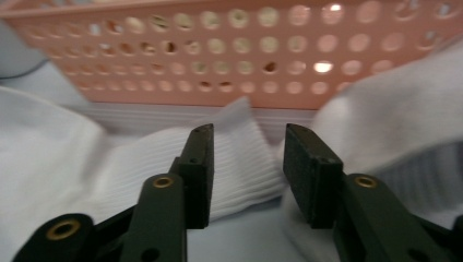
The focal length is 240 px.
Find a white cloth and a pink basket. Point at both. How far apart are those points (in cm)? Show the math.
White cloth: pixel (70, 173), depth ≈ 15.2 cm
Pink basket: pixel (187, 51), depth ≈ 14.4 cm
Offset across the image ≈ 10.8 cm
Depth offset = 15.2 - 14.4 = 0.8 cm
Total distance = √(offset across the image² + depth offset²) = √(10.8² + 0.8²) = 10.8 cm
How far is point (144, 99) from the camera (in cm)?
19.1
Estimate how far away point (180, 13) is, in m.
0.12
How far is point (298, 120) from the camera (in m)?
0.16
